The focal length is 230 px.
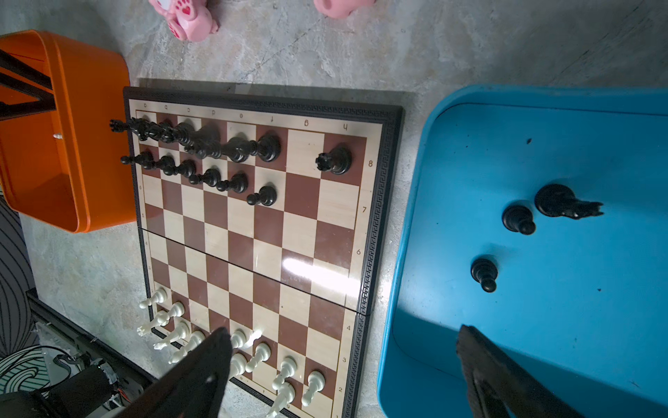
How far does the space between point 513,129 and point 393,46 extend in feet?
0.294

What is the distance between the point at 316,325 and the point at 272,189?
11.6cm

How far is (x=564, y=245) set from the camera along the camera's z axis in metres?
0.140

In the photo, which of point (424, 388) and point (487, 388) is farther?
point (424, 388)

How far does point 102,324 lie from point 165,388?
1.694ft

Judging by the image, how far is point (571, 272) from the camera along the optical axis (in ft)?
0.465

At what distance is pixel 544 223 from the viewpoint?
142mm

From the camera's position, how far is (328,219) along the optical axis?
181 millimetres

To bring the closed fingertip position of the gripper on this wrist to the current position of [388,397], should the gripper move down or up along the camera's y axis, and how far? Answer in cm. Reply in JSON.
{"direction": "down", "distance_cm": 6.3}

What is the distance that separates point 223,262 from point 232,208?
0.055 metres

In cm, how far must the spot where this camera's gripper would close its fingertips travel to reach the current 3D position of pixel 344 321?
10.5

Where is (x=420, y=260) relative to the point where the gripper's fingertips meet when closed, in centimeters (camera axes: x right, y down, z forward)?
(5.8, -1.3, 7.9)

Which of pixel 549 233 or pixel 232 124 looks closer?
pixel 549 233

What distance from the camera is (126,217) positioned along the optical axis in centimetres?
27.8

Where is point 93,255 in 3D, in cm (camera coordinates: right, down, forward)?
(-39.1, 7.2, 36.7)

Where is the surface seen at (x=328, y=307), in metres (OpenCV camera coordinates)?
(-0.013, 0.079, 0.196)

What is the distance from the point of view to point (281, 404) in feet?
0.713

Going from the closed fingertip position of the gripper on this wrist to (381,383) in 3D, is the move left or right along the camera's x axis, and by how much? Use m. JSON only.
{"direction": "right", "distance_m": 0.024}

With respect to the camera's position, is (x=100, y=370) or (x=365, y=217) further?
(x=100, y=370)

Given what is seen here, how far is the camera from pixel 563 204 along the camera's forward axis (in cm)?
12.2

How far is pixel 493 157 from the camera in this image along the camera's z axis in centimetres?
14.5

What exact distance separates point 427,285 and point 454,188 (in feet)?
0.228

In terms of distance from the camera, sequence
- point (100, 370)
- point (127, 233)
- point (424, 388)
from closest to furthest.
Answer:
point (424, 388), point (127, 233), point (100, 370)

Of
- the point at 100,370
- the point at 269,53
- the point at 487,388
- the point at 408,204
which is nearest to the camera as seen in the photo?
the point at 487,388

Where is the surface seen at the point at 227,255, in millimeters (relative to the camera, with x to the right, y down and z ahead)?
(-113, 45, 230)

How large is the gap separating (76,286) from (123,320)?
131mm

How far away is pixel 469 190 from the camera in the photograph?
0.503ft
